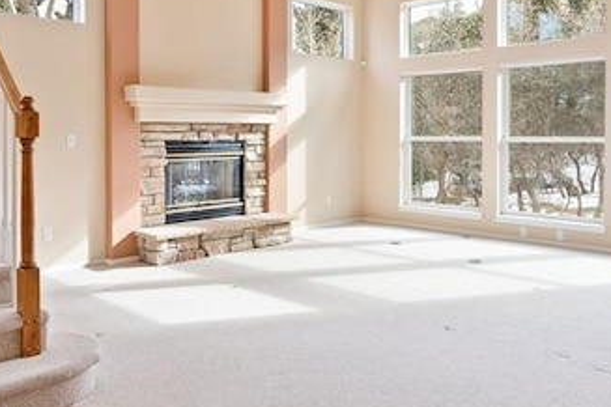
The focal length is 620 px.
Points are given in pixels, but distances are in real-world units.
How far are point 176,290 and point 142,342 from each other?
4.10ft

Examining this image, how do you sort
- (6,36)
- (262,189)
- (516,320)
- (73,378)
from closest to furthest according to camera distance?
1. (73,378)
2. (516,320)
3. (6,36)
4. (262,189)

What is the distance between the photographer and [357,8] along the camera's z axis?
8618 mm

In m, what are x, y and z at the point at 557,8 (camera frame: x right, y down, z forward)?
(2.90, -2.25, 6.86)

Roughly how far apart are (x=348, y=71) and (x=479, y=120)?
2.00 metres

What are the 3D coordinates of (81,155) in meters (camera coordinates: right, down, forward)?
(-2.15, -0.47, 5.93)

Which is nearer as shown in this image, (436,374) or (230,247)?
(436,374)

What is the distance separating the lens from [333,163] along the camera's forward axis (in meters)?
8.54

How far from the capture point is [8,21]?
17.3ft

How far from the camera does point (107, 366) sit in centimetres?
355

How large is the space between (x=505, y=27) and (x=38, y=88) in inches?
209

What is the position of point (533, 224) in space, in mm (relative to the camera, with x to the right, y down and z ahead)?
(2665, 228, 7267)

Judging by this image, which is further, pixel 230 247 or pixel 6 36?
pixel 230 247

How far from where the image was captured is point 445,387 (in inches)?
130

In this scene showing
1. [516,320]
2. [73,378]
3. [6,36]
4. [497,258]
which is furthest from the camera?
[497,258]

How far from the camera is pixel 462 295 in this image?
16.6 feet

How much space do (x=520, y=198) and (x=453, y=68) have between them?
1.85 meters

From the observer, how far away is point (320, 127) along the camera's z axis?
8.29m

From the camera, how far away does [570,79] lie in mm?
6849

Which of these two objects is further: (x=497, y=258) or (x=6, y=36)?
(x=497, y=258)

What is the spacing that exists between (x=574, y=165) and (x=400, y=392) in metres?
4.73

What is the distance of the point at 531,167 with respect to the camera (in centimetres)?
733

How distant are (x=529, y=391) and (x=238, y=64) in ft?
16.7
